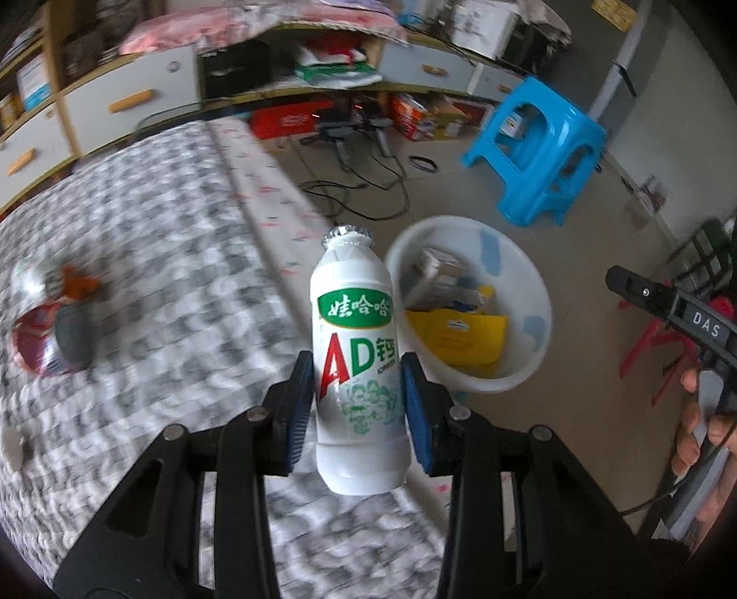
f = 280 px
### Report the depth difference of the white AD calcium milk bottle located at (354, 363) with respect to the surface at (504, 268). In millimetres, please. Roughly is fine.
-215 mm

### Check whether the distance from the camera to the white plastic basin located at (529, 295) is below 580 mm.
yes

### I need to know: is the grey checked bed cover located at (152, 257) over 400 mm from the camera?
no

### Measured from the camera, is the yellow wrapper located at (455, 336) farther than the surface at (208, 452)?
yes

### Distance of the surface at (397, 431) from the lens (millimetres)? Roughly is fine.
94 mm

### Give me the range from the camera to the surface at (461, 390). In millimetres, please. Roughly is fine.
206 mm

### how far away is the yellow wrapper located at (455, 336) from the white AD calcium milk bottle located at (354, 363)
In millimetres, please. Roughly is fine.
221 mm

